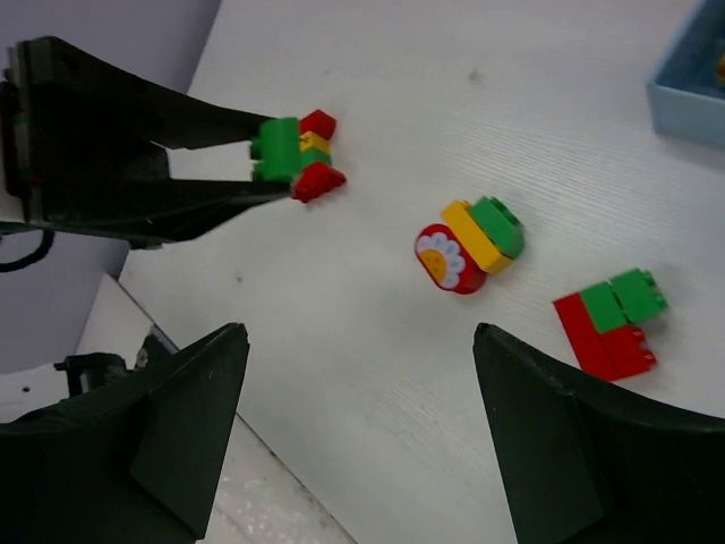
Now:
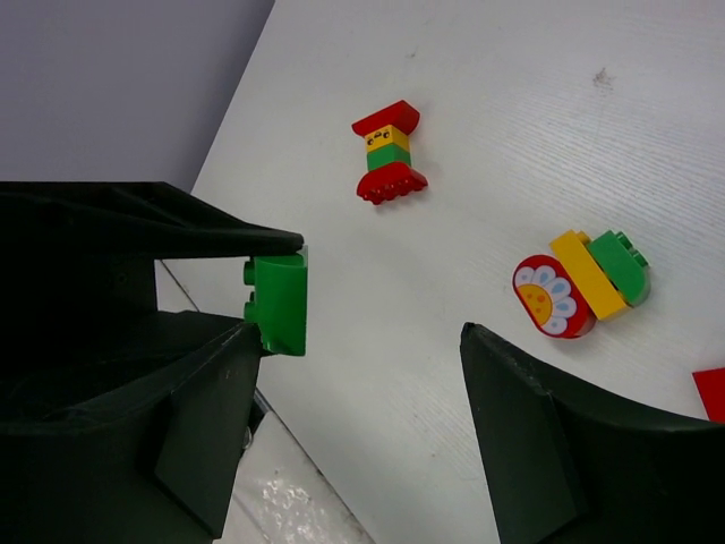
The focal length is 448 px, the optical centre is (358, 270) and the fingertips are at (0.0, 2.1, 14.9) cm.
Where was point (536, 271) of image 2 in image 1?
[432, 238]
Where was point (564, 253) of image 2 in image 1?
[452, 219]
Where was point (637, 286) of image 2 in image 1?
[511, 240]
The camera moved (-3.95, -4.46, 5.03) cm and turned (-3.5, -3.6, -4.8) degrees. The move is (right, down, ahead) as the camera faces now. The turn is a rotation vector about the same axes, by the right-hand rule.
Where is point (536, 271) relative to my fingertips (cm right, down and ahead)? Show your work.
Same point in image 1: (432, 238)
Lens distortion: small
Without the rotation = (432, 238) rotated by (3.5, 3.6, 4.8) degrees = (465, 217)
Disparity in x = 465 - 536 = -71 px
Pixels from centre = 465 - 358 = 107 px
Depth = (focal length * move right - pixels from centre * move ahead) / disparity = (448 * (-3.95) - 107 * 5.03) / (-71) = (-1769.6 - 538.21) / (-71) = -2307.81 / (-71) = 32.5 cm
Right of the camera = (x - centre x) * depth / focal length = (536 - 358) * 32.5 / 448 = 12.9 cm
Down from the camera = (y - centre y) * depth / focal length = (271 - 270) * 32.5 / 448 = 0.1 cm
Offset = (right, down, depth) - fingertips = (12.9, 0.1, 32.5) - (0.0, 2.1, 14.9) = (12.9, -2.0, 17.6) cm
Is that point where the fingertips would close? no
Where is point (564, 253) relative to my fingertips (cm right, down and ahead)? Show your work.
Same point in image 1: (452, 219)
Lens distortion: small
Without the rotation = (452, 219) rotated by (3.5, 3.6, 4.8) degrees = (488, 200)
Disparity in x = 488 - 564 = -76 px
Pixels from centre = 488 - 358 = 130 px
Depth = (focal length * move right - pixels from centre * move ahead) / disparity = (448 * (-3.95) - 130 * 5.03) / (-76) = (-1769.6 - 653.9) / (-76) = -2423.5 / (-76) = 31.9 cm
Right of the camera: about 14.8 cm
Down from the camera: about -1.2 cm
Offset = (right, down, depth) - fingertips = (14.8, -1.2, 31.9) - (0.0, 2.1, 14.9) = (14.8, -3.3, 17.0) cm
Is that point where the fingertips would close? no
